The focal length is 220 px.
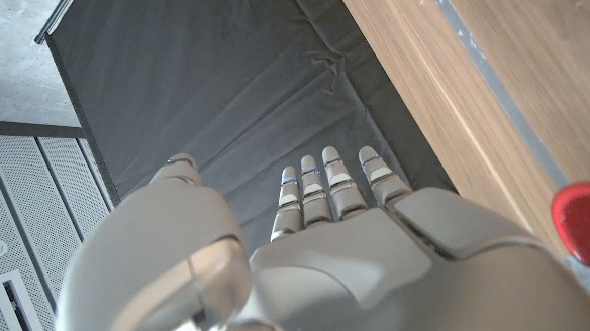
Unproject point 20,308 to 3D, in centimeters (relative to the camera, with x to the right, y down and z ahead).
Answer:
(-116.8, 55.9, 90.0)

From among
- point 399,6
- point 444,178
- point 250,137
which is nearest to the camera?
point 399,6

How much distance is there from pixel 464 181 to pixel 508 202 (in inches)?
4.11

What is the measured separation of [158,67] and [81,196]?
3.608 feet

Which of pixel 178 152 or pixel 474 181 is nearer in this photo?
pixel 474 181

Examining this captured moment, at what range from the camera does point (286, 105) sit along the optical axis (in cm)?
55.6

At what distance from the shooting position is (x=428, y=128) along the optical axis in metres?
0.45

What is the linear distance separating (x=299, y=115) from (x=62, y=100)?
145.0cm

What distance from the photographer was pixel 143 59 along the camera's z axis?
2.192 feet

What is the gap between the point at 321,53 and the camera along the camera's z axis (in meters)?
0.53

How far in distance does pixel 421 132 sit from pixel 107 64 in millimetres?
943

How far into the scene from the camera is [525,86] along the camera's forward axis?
0.21m

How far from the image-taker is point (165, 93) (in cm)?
64.8

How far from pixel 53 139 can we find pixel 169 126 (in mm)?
1201

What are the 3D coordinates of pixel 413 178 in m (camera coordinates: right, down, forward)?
(0.254, 0.025, 0.496)

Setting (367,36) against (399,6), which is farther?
(367,36)

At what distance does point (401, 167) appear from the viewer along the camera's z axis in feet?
1.64

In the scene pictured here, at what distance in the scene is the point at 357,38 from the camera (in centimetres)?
51.5

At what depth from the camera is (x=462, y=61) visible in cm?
26.8

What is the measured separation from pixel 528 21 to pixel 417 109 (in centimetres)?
28.8

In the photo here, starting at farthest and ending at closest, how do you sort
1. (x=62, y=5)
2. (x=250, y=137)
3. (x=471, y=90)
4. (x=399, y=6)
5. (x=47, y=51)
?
(x=47, y=51) > (x=62, y=5) > (x=250, y=137) > (x=399, y=6) > (x=471, y=90)

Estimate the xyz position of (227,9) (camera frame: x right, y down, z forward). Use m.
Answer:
(-0.179, -0.380, 0.591)
